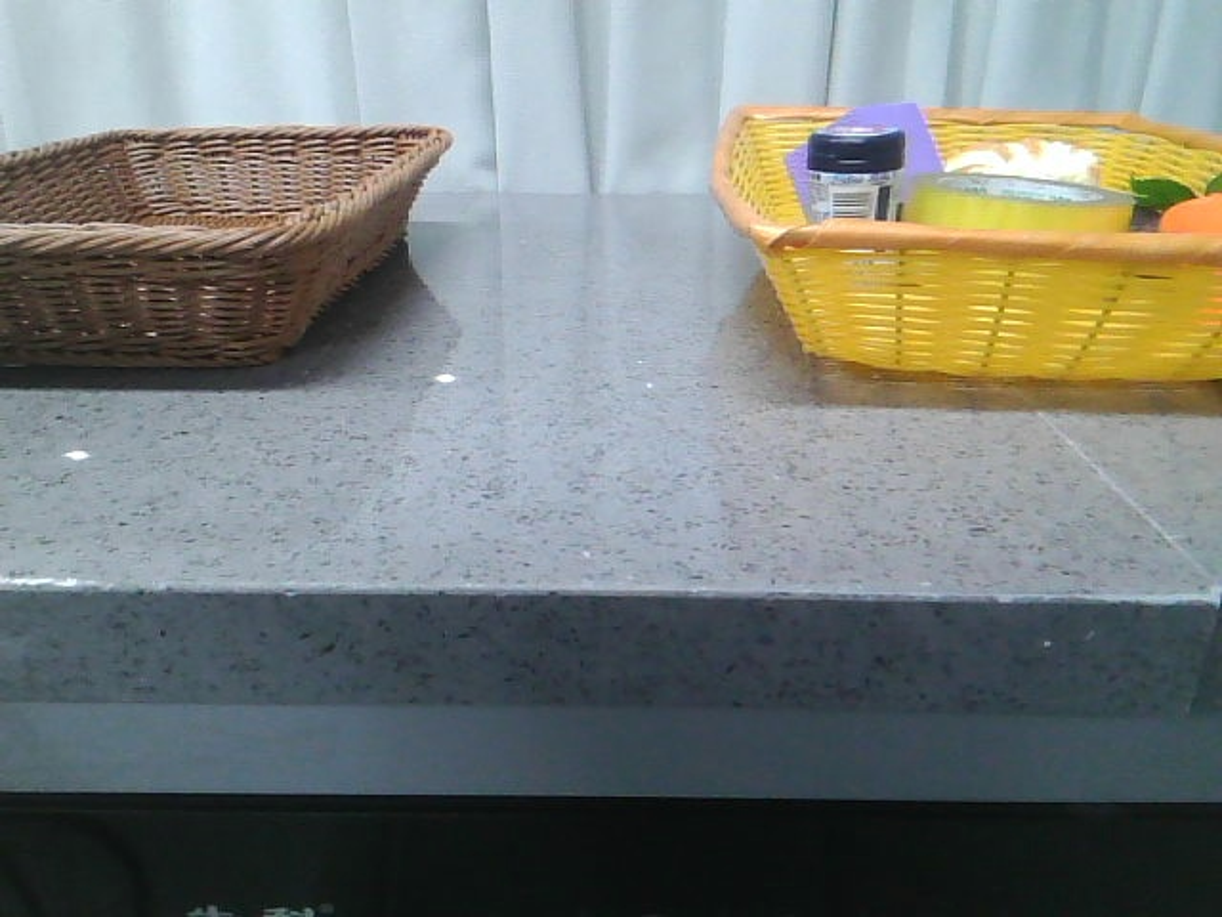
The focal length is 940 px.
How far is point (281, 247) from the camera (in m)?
0.358
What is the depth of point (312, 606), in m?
0.255
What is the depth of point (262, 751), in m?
0.299
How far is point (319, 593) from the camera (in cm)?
25.4
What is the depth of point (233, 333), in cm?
39.1
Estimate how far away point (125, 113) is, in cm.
81.9
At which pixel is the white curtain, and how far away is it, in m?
(522, 98), 0.800 m
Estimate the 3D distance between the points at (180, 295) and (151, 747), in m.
0.176
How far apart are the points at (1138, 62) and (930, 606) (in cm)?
78.3
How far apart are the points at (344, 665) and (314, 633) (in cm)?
1.3
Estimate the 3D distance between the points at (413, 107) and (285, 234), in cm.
50.4
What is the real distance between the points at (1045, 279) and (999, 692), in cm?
15.8
